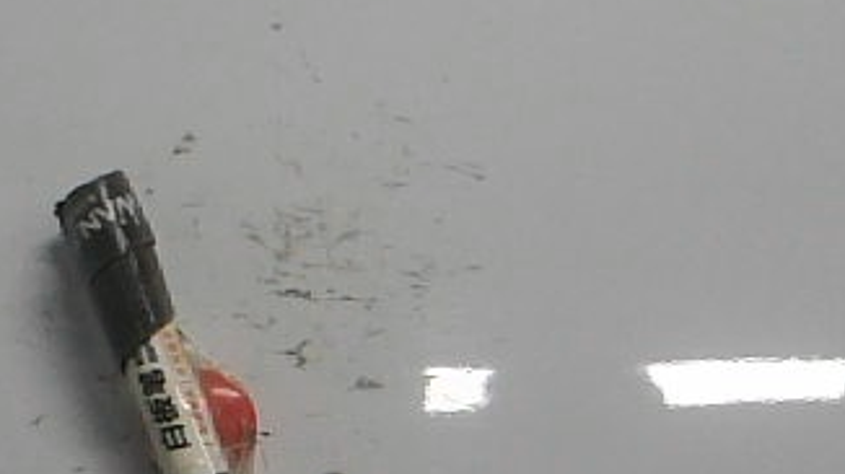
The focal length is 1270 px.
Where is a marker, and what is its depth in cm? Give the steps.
Pixel: (102, 216)
Edge pixels: (125, 375), (190, 349)
Apparent size = sqrt((190 - 125)^2 + (375 - 349)^2) = 70 px
True size: about 1.7 cm
Depth = focal length * true size / apparent size = 1270 * 1.7 / 70 = 30.8 cm
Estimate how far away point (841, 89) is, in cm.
34.2
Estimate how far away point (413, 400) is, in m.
0.334
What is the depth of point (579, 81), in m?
0.344
